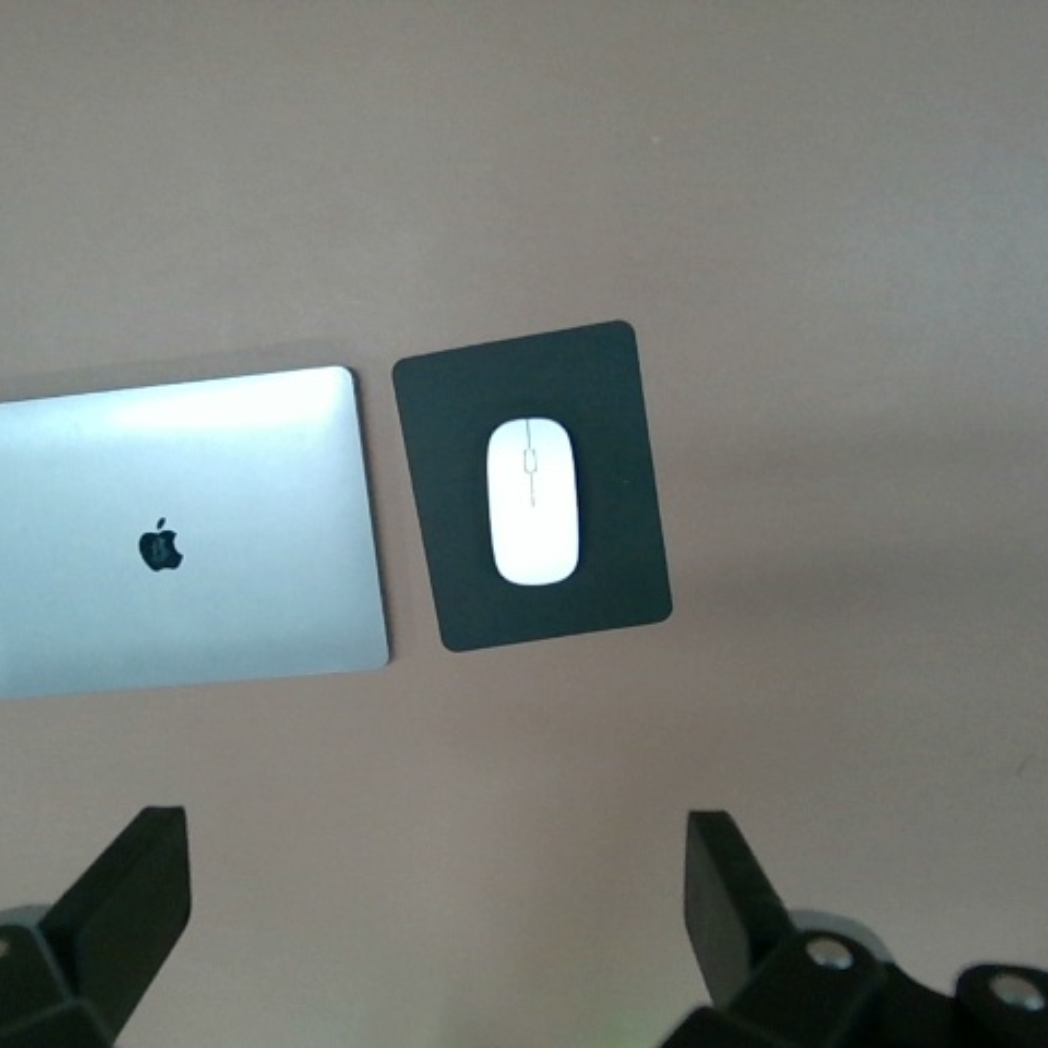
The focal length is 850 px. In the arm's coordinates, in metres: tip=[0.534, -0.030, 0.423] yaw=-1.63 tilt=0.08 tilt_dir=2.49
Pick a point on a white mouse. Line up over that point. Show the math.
White mouse: pixel (533, 503)
Going straight down, the gripper lands at: (500, 533)
Error right in the image ≈ 0.022 m
Error up in the image ≈ 0.020 m
Image right, in the arm's axes = (cos(yaw), sin(yaw)) = (cos(-1.63), sin(-1.63)) = (-0.059, -0.998)
Image up, in the arm's axes = (-sin(yaw), cos(yaw)) = (0.998, -0.059)
Move = error right × image right + error up × image up = 0.022 × (-0.059, -0.998) + 0.020 × (0.998, -0.059) = (0.019, -0.023) m
Target = tip + move = (0.534, -0.030) + (0.019, -0.023) = (0.553, -0.053) m
Distance to move = √(0.019² + (-0.023)²) = 0.030 m
Lined up to begin with (within 0.02 m)? 0.030 ≥ 0.02, so no
